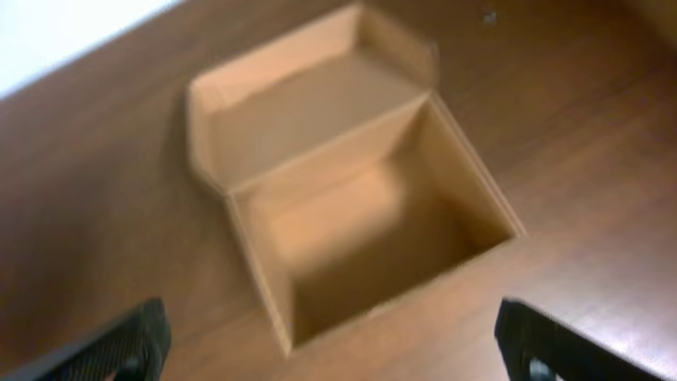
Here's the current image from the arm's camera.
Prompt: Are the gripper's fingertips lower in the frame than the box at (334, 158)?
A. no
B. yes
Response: B

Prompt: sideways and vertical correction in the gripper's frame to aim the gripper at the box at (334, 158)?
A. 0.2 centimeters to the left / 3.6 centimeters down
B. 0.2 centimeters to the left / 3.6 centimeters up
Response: A

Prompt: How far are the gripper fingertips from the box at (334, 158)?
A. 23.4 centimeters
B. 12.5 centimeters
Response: A

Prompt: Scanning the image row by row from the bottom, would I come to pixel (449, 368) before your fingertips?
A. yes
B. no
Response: A

